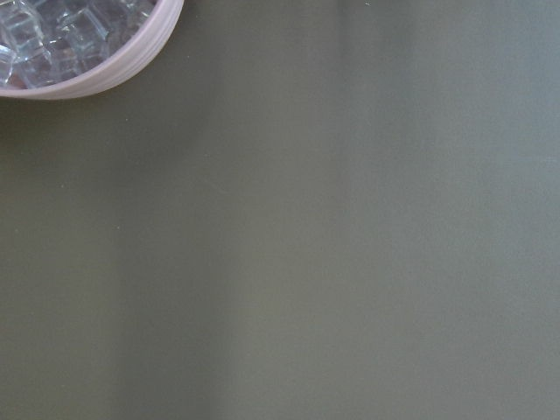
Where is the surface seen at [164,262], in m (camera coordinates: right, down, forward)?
(-0.094, 0.043, 0.328)

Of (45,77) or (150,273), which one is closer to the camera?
(45,77)

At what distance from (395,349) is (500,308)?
88mm

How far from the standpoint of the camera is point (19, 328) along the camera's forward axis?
334mm

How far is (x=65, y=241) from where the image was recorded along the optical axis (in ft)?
1.09

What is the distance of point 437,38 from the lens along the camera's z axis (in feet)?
1.04

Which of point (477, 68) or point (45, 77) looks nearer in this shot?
point (45, 77)

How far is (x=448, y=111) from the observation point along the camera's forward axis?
1.042 ft

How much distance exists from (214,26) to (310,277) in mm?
215

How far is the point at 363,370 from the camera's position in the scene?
1.060 ft

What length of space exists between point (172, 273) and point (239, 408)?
0.399 ft

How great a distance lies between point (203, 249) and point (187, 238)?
16 mm

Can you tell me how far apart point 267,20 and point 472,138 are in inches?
7.35

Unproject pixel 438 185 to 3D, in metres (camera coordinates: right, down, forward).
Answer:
(0.124, -0.019, 0.319)

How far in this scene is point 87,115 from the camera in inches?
12.95

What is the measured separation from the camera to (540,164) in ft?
1.03

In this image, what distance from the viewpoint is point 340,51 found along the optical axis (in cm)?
32.0

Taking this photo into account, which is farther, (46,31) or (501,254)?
(501,254)

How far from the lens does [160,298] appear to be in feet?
1.08

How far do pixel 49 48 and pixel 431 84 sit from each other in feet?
0.92

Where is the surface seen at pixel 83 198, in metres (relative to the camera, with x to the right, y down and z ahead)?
(-0.161, -0.009, 0.330)
